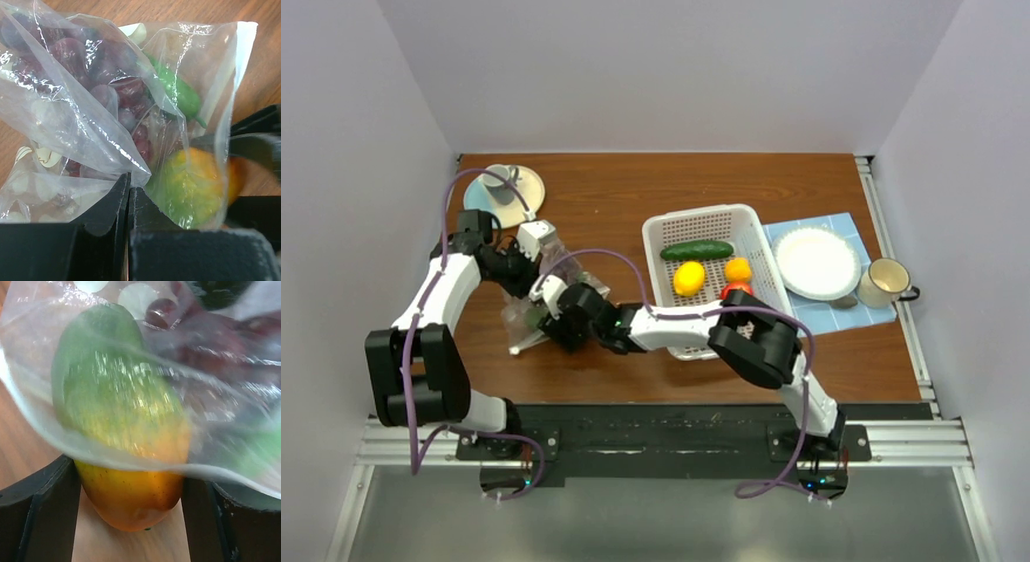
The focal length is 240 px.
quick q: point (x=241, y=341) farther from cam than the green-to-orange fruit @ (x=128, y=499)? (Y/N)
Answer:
Y.
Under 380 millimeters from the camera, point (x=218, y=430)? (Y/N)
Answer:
Y.
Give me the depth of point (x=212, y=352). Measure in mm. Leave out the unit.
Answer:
166
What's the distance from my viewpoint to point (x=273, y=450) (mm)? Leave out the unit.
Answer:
160
